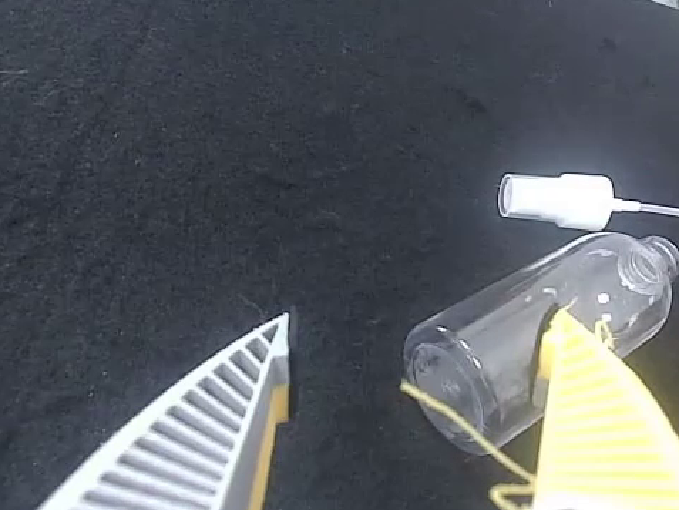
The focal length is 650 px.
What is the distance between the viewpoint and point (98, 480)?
0.289 ft

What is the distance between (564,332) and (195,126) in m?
0.174

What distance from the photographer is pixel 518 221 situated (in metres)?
0.261

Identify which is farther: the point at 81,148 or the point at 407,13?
the point at 407,13

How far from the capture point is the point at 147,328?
0.204m

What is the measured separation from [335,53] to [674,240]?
6.78 inches

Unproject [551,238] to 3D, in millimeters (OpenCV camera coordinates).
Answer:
(86, -7, 259)

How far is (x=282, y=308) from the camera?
0.217 metres

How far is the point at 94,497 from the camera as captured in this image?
8.6cm

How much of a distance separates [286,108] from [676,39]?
251 millimetres

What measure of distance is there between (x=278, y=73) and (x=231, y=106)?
0.100 feet

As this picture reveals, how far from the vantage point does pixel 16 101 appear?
24.5 centimetres

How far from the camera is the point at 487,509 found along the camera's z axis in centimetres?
19.3

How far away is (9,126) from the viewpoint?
0.238 metres

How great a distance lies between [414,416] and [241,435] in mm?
116

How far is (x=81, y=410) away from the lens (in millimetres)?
187

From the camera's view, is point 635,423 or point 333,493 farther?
point 333,493

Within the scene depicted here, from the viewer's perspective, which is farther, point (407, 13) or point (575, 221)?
point (407, 13)

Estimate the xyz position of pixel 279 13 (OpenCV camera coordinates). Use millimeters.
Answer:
(-29, -116, 308)

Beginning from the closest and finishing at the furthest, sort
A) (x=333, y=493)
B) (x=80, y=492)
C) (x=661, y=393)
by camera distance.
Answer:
(x=80, y=492)
(x=333, y=493)
(x=661, y=393)

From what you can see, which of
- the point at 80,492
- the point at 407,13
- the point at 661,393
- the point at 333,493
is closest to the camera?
the point at 80,492

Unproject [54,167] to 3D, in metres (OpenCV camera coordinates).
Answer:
(-0.100, -0.031, 0.231)
